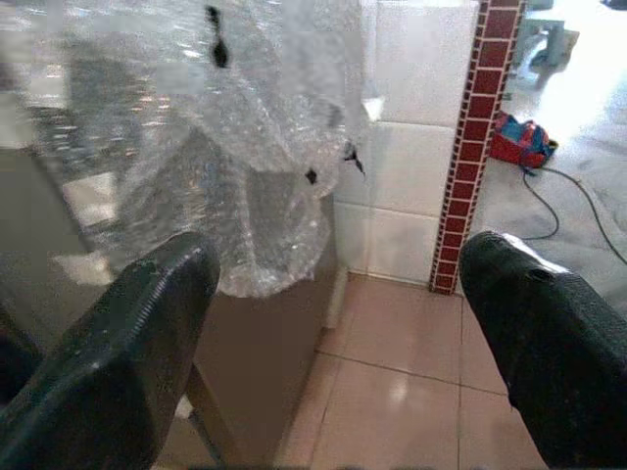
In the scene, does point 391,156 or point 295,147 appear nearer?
point 295,147

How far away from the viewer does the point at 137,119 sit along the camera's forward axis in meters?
0.258

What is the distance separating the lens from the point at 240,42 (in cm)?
27.2

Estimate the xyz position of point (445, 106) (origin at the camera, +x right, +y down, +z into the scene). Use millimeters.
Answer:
(253, -251, 787)

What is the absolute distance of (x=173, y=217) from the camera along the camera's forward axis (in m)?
0.308

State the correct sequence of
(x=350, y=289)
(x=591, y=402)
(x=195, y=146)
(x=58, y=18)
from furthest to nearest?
(x=350, y=289)
(x=195, y=146)
(x=58, y=18)
(x=591, y=402)

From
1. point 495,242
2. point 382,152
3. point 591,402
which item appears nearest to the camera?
point 591,402

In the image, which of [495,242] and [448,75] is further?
[448,75]

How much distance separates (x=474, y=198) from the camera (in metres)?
0.886

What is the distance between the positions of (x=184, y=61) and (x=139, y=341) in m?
0.232

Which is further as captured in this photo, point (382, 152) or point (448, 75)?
point (382, 152)

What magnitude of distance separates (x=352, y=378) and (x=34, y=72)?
0.840 m

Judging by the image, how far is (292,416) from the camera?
86.0cm

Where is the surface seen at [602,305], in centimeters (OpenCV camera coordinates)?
(4.7, 1.2, 6.5)

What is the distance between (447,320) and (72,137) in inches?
36.79

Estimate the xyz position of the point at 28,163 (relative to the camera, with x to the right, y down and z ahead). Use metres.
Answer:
(-0.204, -0.050, 0.281)

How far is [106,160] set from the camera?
0.869ft

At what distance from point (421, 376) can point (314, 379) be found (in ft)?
0.799

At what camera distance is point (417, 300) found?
105.6 cm

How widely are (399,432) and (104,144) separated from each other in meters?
0.804

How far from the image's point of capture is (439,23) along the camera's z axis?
0.697 m

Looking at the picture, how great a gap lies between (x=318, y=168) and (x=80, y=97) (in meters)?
0.219

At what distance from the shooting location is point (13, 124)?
26.1 cm
